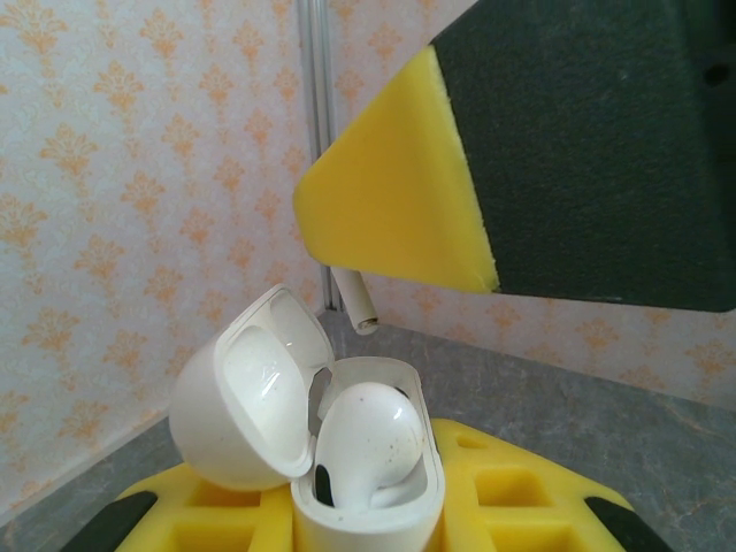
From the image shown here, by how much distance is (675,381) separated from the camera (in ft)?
2.094

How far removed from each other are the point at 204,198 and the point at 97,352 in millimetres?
246

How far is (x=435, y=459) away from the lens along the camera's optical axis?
0.208 ft

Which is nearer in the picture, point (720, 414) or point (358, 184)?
point (358, 184)

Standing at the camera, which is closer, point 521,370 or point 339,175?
point 339,175

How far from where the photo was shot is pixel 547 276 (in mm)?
63

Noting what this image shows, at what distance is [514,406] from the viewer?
23.08 inches

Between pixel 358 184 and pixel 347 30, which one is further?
pixel 347 30

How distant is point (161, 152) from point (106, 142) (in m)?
0.070

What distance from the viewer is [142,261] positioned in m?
0.580

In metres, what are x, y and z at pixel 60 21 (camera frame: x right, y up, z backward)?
(-0.310, 0.263, -0.460)

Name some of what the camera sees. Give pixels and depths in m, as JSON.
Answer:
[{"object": "open white charging case", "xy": [391, 518], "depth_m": 0.054}]

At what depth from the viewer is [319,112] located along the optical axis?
0.780 metres

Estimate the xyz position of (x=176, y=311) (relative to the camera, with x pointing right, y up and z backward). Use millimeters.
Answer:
(-262, -48, -635)

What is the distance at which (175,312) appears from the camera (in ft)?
2.080

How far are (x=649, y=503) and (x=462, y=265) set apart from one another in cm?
51.5

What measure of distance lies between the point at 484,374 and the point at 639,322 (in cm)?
23.2

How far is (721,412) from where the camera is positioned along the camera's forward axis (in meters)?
0.556
